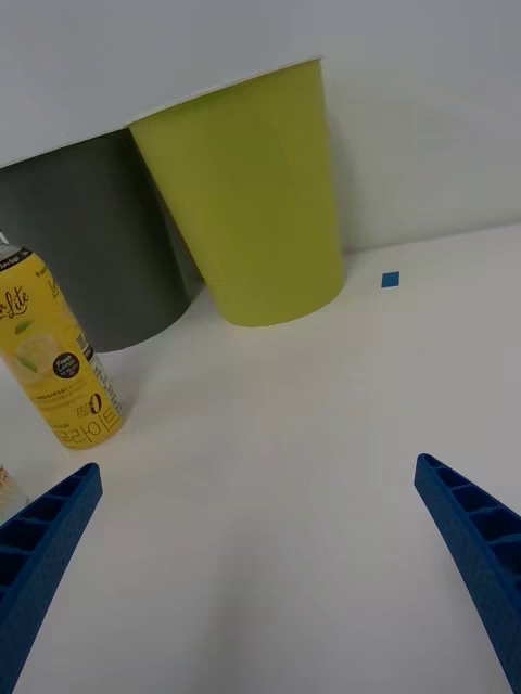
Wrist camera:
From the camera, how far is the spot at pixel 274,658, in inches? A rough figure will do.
8 in, roughly.

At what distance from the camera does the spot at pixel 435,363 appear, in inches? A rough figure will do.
13 in, roughly.

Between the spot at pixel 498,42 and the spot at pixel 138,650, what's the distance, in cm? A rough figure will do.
About 59 cm apart.

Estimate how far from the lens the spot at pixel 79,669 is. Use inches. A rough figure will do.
Close to 8 in.

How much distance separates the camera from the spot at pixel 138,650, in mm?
Looks like 215 mm.

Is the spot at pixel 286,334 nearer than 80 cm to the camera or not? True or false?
True

